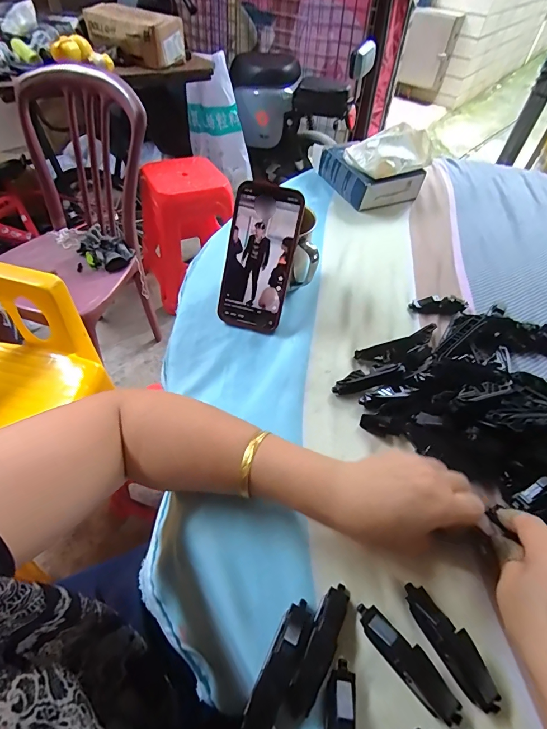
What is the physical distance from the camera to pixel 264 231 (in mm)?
426

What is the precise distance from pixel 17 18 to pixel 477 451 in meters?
2.065

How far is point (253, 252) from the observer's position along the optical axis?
43.4cm

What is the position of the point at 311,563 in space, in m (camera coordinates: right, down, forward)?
(0.030, 0.157, 0.293)

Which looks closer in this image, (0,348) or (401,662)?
(401,662)

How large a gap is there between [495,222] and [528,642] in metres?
0.702

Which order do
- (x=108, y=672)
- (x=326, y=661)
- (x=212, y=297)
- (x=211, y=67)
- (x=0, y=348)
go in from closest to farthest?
(x=326, y=661) < (x=108, y=672) < (x=212, y=297) < (x=0, y=348) < (x=211, y=67)

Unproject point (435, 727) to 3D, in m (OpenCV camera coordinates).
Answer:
(0.105, 0.234, 0.240)

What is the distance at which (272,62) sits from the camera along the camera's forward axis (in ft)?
6.712

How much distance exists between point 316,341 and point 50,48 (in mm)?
1577

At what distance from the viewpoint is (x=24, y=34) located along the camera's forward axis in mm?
1381

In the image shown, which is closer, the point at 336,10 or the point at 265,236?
the point at 265,236

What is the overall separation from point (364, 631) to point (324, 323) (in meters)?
0.318

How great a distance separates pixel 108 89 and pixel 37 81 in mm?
262

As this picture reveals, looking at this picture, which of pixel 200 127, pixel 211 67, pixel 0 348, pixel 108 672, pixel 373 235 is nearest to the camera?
pixel 108 672

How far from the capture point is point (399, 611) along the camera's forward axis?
28.3 centimetres

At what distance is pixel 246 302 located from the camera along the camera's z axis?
0.450m

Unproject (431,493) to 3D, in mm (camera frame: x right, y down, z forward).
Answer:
(111, 91, 263)

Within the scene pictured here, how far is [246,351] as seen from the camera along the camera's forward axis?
43.2cm

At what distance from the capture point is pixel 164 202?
4.764ft

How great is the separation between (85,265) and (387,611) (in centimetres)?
121.7

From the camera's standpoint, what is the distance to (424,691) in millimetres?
247

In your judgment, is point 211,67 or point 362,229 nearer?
point 362,229
